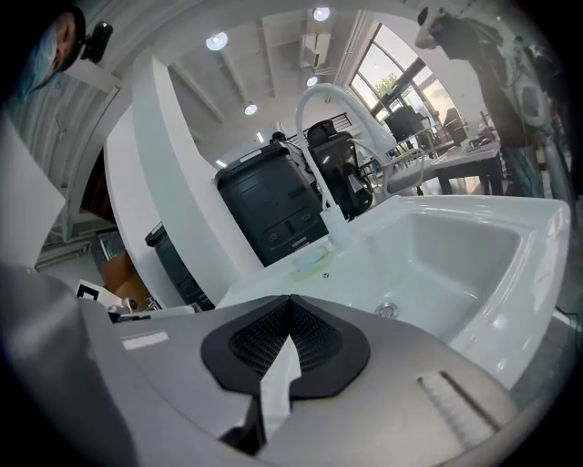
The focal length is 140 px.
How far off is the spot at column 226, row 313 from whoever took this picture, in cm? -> About 7.1cm.
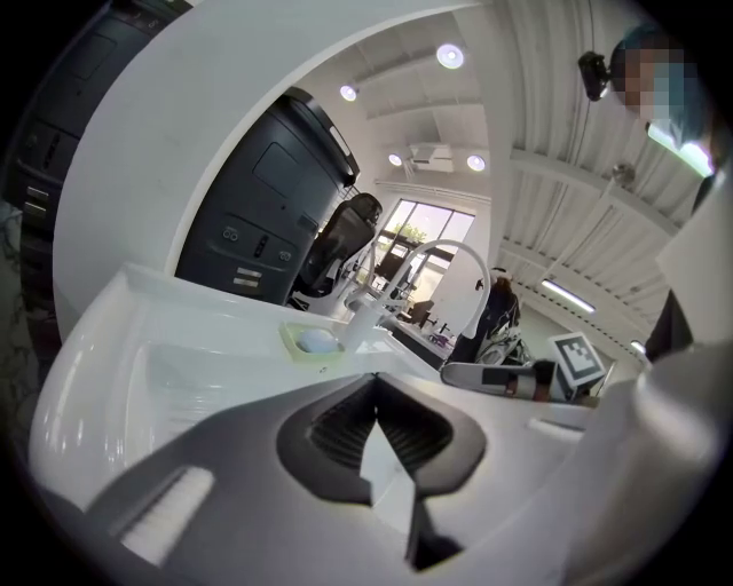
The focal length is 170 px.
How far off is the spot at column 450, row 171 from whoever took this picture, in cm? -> About 463.9cm.
